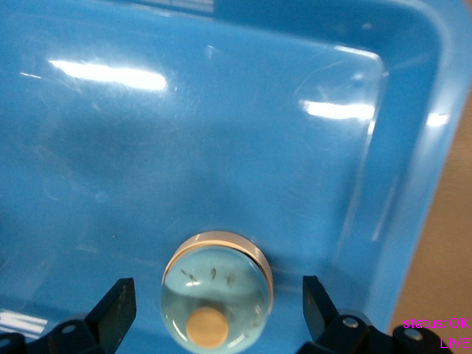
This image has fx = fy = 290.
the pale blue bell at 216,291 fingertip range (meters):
0.026
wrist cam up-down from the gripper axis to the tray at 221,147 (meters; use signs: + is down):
-0.077
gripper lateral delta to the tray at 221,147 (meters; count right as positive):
0.002
